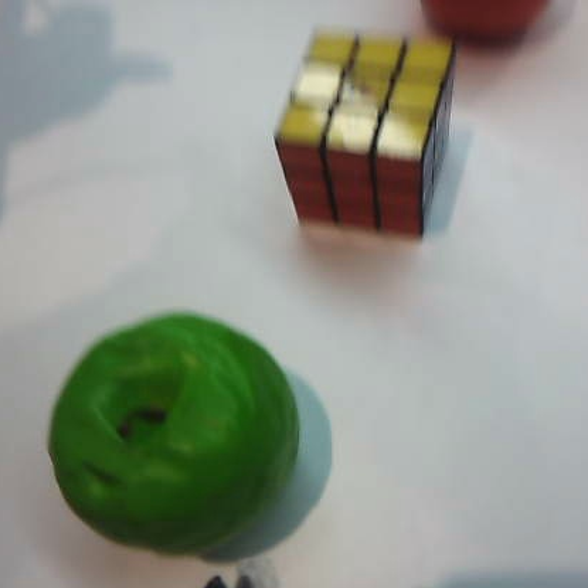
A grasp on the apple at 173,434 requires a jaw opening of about 7.6 cm.
